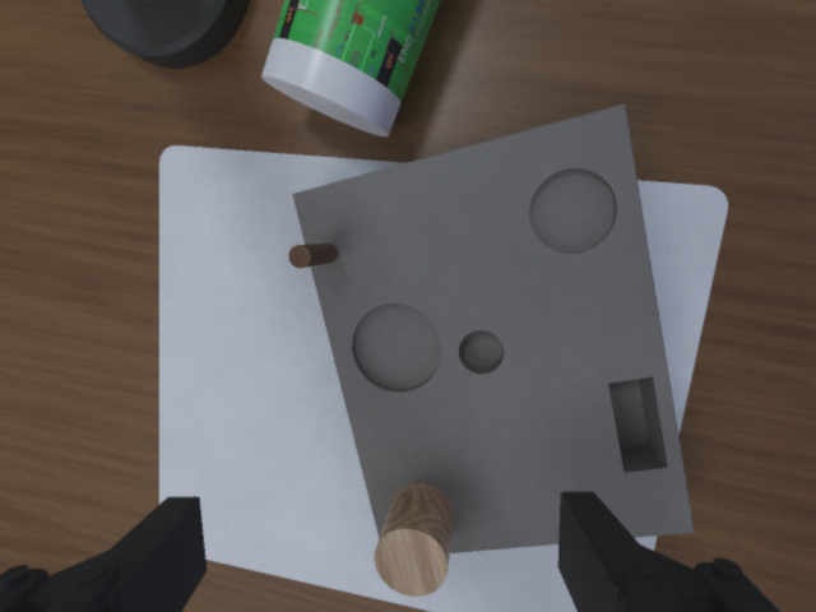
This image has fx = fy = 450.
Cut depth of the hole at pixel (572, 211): 5 millimetres
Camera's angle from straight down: 13°
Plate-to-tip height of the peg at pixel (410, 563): 35 millimetres
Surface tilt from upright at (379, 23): 51°
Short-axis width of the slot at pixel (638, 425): 19 millimetres
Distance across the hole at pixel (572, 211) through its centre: 36 millimetres
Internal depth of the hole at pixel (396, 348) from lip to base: 5 millimetres
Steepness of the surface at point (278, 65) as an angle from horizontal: 28°
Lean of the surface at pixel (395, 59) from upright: 27°
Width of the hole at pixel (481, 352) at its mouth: 21 millimetres
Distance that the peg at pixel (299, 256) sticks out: 34 millimetres
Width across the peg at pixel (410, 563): 32 millimetres
